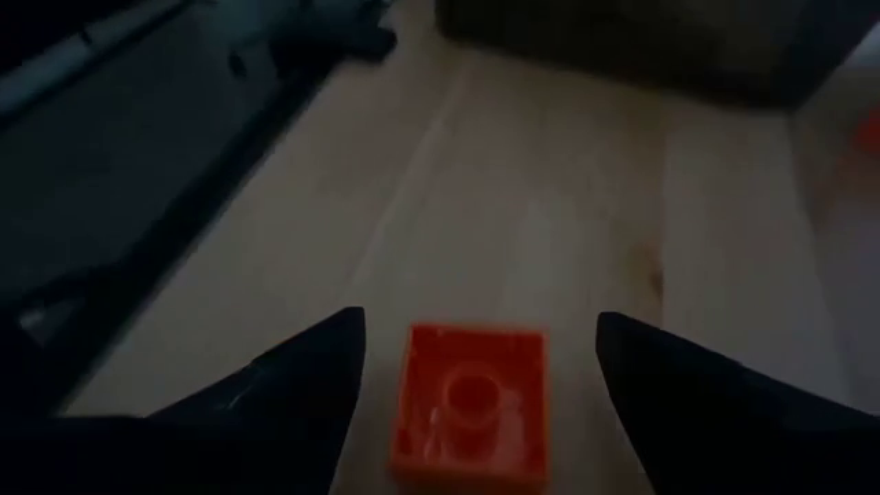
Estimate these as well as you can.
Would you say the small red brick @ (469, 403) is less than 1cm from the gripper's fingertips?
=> No
